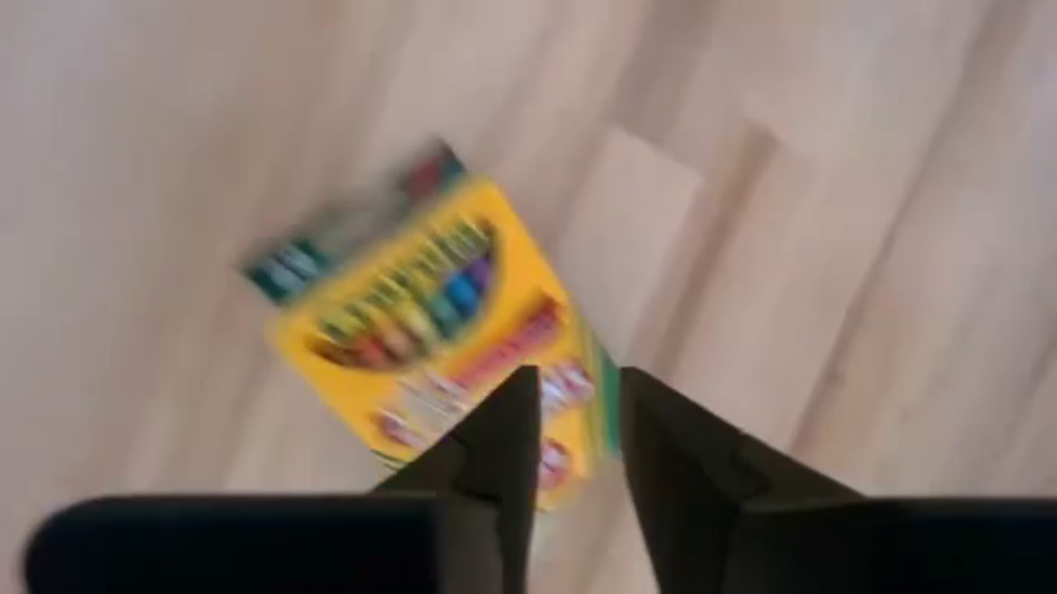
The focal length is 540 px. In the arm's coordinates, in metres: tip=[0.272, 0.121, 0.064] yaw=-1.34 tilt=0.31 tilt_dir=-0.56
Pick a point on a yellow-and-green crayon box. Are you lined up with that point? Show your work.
Yellow-and-green crayon box: at (405, 337)
Where the gripper would land: (532, 347)
Gap right in the image ≈ -0.036 m
Gap up in the image ≈ 0.005 m
Image right, in the arm's axes = (cos(yaw), sin(yaw)) = (cos(-1.34), sin(-1.34)) = (0.229, -0.973)
Image up, in the arm's axes = (-sin(yaw), cos(yaw)) = (0.973, 0.229)
Move = gap right * image right + gap up * image up = -0.036 * (0.229, -0.973) + 0.005 * (0.973, 0.229) = (-0.003, 0.036) m
Goal = tip + move = (0.272, 0.121) + (-0.003, 0.036) = (0.269, 0.157) m
Distance to move = sqrt((-0.003)^2 + 0.036^2) = 0.036 m
Lined up (within 0.02 m)? 0.036 >= 0.02, so no
